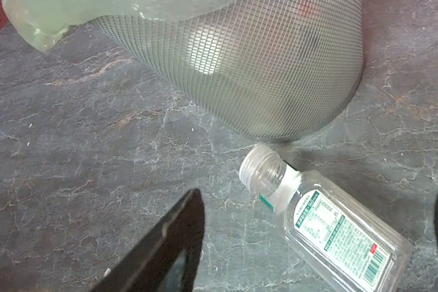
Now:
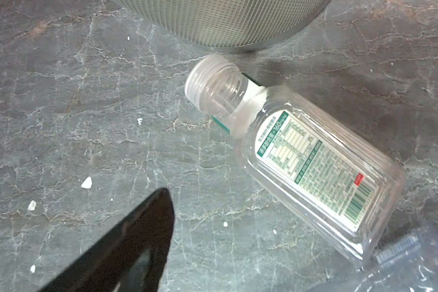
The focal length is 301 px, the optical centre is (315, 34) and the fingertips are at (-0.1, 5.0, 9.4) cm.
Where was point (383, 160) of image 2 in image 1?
[394, 235]
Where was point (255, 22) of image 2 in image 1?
[293, 119]
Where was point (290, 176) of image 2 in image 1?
[320, 245]
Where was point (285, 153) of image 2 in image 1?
[316, 225]
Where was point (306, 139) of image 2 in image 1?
[332, 214]
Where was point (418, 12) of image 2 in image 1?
[421, 111]
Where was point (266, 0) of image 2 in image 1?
[301, 102]
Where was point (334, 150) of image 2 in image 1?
[354, 224]
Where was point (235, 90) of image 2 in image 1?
[276, 174]
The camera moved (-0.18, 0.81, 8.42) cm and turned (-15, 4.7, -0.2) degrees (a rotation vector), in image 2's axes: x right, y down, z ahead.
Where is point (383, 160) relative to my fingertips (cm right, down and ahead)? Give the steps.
Match in image 1: (394, 235)
Lens distortion: small, but non-square pixels can throw off triangulation
Depth by eye ≈ 17.9 cm
Right of the camera ≈ 4.1 cm
Down from the camera ≈ 7.1 cm
From the fingertips = (right, down, depth) − fingertips = (4.1, 7.1, 17.9) − (-0.1, 5.0, 9.4) = (4.2, 2.1, 8.5) cm
Would closing now pinch that exact spot? no
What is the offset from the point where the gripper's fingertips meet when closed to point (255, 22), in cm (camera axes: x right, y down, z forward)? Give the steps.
Match in image 1: (293, 119)
Lens distortion: small, but non-square pixels can throw off triangulation
Depth by eye ≈ 22.9 cm
Right of the camera = (x − centre x) × depth / focal length = (255 − 315) × 22.9 / 301 = -4.6 cm
Down from the camera = (y − centre y) × depth / focal length = (22 − 34) × 22.9 / 301 = -0.9 cm
From the fingertips = (right, down, depth) − fingertips = (-4.6, -0.9, 22.9) − (-0.1, 5.0, 9.4) = (-4.5, -5.9, 13.5) cm
Would closing now pinch that exact spot? no
